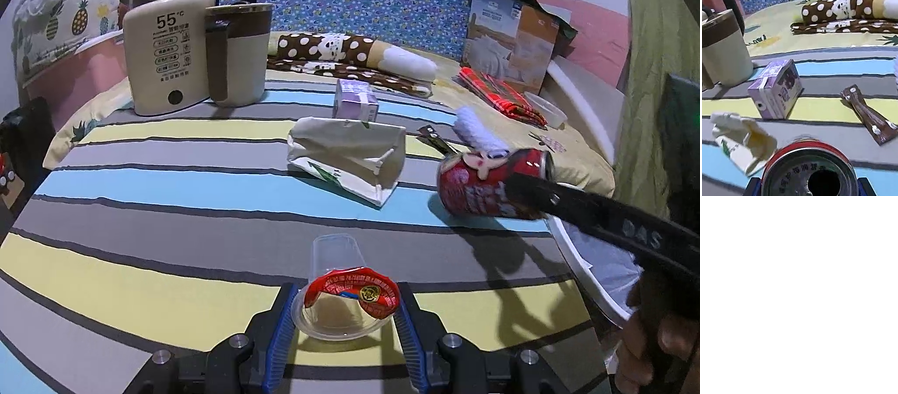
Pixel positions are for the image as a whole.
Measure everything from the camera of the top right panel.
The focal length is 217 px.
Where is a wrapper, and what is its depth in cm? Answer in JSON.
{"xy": [870, 115], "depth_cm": 22.5}
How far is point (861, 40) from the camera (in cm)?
57.4
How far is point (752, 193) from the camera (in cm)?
10.1
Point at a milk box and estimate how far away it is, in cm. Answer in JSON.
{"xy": [775, 93], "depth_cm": 24.9}
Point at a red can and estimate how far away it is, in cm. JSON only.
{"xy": [810, 187], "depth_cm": 11.3}
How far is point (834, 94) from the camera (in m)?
0.28
